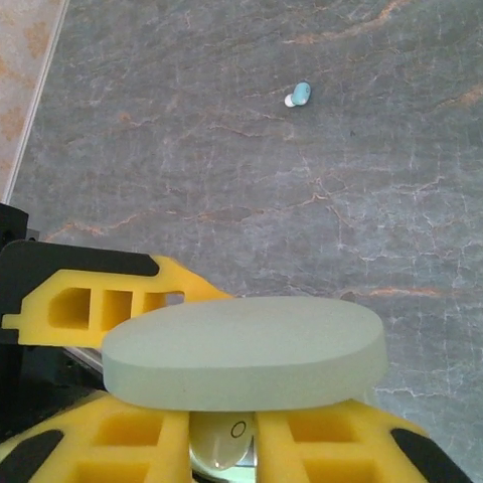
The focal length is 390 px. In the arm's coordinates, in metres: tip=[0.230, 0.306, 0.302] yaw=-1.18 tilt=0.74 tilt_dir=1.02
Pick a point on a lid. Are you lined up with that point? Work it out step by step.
Lid: at (246, 352)
Spot straight below the gripper: (379, 313)
Gap right in the image ≈ 0.015 m, after correcting for the viewing angle (in raw pixels, the point is left of the landing spot)
Gap up in the image ≈ 0.012 m, after correcting for the viewing angle (in raw pixels, the point is below the landing spot)
Image right, in the arm's axes = (cos(yaw), sin(yaw)) = (cos(-1.18), sin(-1.18)) = (0.381, -0.925)
Image up, in the arm's axes = (-sin(yaw), cos(yaw)) = (0.925, 0.381)
Move = gap right × image right + gap up × image up = 0.015 × (0.381, -0.925) + 0.012 × (0.925, 0.381) = (0.017, -0.009) m
New position = tip + move = (0.230, 0.306) + (0.017, -0.009) = (0.247, 0.297) m
Length of the move = √(0.017² + (-0.009)²) = 0.019 m
Lined up (within 0.02 m)? 0.019 < 0.02, so yes
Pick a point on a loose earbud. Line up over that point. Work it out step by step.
Loose earbud: at (299, 95)
Spot straight below the gripper: (379, 313)
Gap right in the image ≈ -0.061 m
Gap up in the image ≈ 0.209 m
Image right, in the arm's axes = (cos(yaw), sin(yaw)) = (cos(-1.18), sin(-1.18)) = (0.381, -0.925)
Image up, in the arm's axes = (-sin(yaw), cos(yaw)) = (0.925, 0.381)
Move = gap right × image right + gap up × image up = -0.061 × (0.381, -0.925) + 0.209 × (0.925, 0.381) = (0.170, 0.136) m
New position = tip + move = (0.230, 0.306) + (0.170, 0.136) = (0.400, 0.442) m
Length of the move = √(0.170² + 0.136²) = 0.218 m
Already lined up (within 0.02 m)? 0.218 ≥ 0.02, so no
